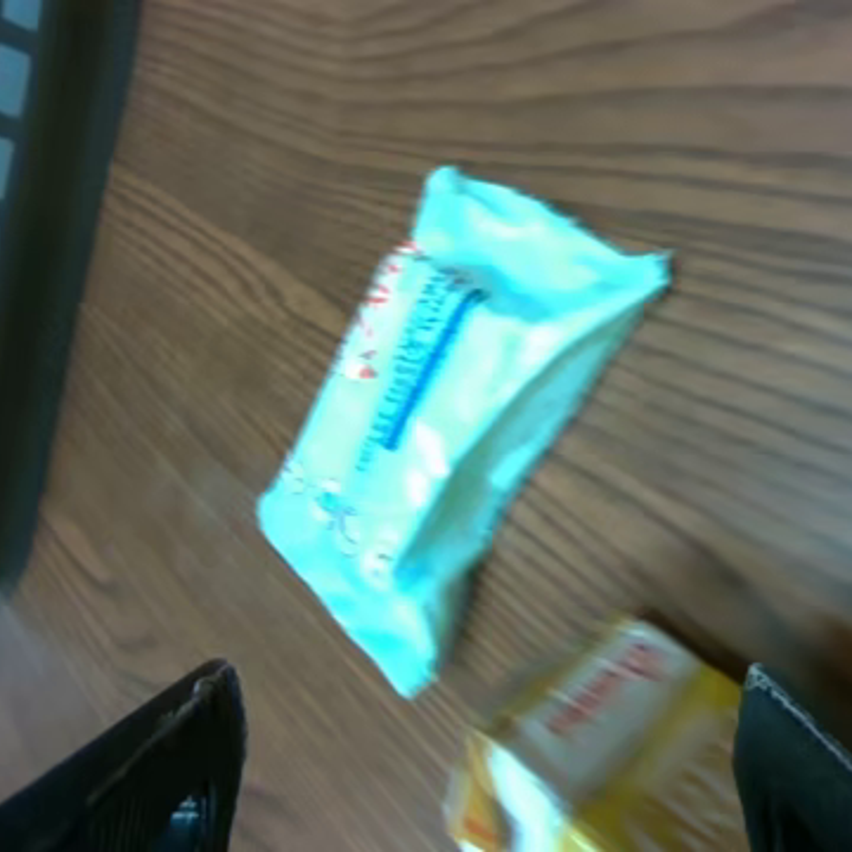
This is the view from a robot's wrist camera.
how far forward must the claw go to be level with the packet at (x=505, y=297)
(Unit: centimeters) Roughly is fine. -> 12 centimeters
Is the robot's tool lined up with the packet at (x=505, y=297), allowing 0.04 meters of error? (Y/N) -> Y
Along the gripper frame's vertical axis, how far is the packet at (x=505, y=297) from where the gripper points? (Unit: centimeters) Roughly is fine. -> up: 2 centimeters
